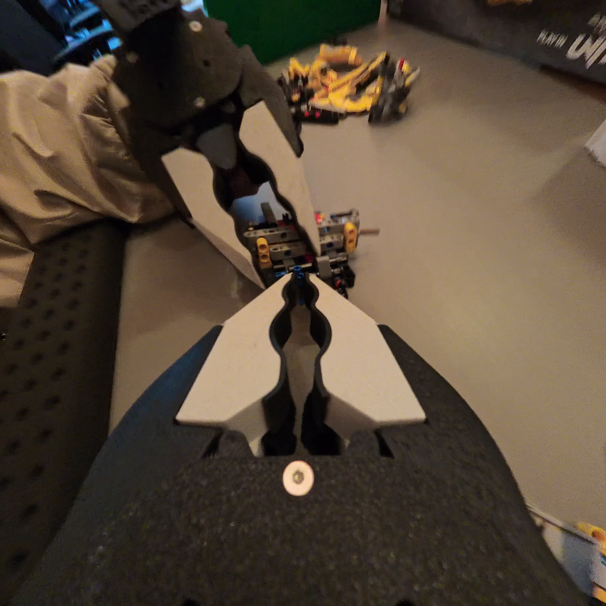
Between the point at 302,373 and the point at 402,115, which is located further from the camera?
the point at 402,115

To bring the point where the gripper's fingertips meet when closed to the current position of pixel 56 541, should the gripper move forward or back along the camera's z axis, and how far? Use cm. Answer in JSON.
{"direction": "back", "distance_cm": 10.7}

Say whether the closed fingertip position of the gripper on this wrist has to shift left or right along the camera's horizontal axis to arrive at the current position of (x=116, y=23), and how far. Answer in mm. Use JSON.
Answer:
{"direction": "left", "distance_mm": 97}

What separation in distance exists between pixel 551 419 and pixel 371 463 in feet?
0.51

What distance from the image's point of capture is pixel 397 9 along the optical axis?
407 mm

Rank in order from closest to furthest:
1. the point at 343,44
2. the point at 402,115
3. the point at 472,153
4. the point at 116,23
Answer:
1. the point at 116,23
2. the point at 472,153
3. the point at 402,115
4. the point at 343,44

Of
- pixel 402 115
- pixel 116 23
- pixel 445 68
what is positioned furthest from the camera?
pixel 445 68

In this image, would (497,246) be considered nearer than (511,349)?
No

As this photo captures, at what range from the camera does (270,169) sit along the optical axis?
16.1 cm

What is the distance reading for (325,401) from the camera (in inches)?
2.74

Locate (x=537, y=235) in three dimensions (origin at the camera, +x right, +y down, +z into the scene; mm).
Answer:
(178, -51, 193)

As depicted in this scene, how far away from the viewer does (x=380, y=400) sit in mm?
69

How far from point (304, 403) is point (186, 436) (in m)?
0.12

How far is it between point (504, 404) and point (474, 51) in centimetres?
44.0

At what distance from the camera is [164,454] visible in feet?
0.19

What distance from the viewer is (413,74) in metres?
0.27

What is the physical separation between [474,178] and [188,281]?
281 mm

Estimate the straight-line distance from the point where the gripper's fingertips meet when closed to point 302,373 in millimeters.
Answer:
70

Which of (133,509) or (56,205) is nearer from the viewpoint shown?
(133,509)

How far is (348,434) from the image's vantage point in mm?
70

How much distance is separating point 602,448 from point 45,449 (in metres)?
0.33

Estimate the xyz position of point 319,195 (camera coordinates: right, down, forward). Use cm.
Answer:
(1.7, -11.1, 26.3)

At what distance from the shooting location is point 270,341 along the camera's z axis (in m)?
0.09

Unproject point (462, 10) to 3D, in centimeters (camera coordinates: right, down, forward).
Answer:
(20.6, -37.7, 32.7)

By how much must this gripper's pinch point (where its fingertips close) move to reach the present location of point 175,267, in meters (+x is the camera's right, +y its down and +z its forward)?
(-0.126, -0.020, 0.102)

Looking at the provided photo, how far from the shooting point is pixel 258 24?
39.8cm

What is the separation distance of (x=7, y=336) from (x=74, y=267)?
0.258ft
